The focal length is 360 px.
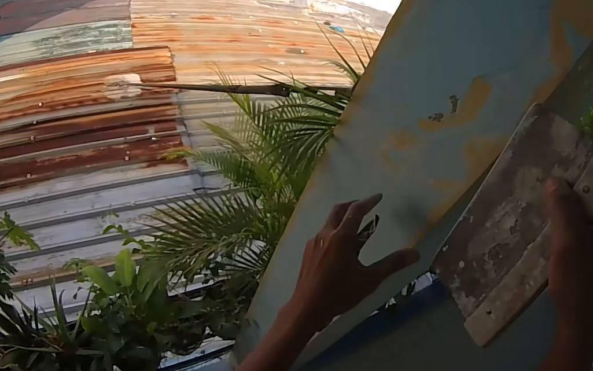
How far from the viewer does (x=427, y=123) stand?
0.380 metres

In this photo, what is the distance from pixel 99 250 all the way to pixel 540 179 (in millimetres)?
3006

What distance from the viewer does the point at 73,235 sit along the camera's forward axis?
7.803 feet

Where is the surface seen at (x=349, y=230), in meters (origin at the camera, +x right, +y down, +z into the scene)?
(0.057, 0.048, 0.376)

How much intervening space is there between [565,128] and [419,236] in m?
0.244

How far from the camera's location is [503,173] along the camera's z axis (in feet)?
0.900

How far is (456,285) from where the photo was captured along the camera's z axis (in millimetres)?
307

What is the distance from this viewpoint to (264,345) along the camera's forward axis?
34.5 cm

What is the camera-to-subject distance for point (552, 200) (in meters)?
0.206

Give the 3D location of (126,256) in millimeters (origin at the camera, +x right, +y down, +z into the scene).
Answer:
(-640, 259, 1200)

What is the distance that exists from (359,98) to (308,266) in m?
0.240

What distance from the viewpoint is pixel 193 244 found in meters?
1.029

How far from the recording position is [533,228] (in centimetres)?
24.1

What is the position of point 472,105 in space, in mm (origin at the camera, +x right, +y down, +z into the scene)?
(179, -83, 327)

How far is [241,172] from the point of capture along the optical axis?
1.403 m
